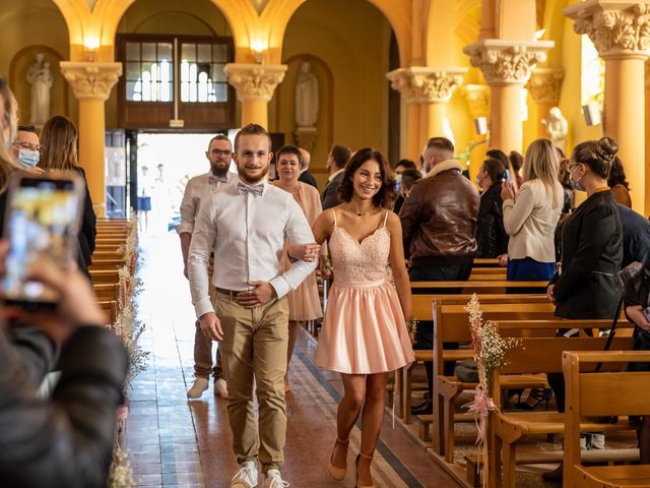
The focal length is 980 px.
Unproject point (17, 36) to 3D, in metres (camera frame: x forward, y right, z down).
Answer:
(26.75, -8.39, -5.67)

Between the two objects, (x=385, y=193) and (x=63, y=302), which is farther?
(x=385, y=193)

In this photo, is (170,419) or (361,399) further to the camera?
(170,419)

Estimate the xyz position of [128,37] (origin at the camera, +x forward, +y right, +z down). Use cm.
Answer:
(2534, -508, -535)

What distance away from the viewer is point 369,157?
17.3 ft

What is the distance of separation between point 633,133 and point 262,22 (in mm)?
12035

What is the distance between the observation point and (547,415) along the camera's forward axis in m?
5.00

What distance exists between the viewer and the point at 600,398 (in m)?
4.07

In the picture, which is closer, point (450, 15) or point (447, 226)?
point (447, 226)

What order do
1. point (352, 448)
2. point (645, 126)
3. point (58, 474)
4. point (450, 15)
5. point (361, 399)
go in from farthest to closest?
point (450, 15) > point (645, 126) > point (352, 448) > point (361, 399) > point (58, 474)

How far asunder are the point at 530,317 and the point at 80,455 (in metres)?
5.09

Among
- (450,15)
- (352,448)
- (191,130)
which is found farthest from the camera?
(191,130)

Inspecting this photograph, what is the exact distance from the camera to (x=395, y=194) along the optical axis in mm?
5383

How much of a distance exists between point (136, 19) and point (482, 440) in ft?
79.2

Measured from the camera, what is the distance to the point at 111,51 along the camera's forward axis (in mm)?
20875

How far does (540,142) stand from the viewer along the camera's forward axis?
24.0 ft

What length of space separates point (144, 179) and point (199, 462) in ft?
77.2

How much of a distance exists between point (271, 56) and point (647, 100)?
9.09 m

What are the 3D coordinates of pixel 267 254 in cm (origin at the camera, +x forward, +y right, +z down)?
(490, -29, 5)

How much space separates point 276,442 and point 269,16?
17.3 metres

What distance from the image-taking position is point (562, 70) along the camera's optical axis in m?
20.3

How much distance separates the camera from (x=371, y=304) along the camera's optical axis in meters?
5.18

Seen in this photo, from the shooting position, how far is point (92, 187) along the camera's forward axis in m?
21.5
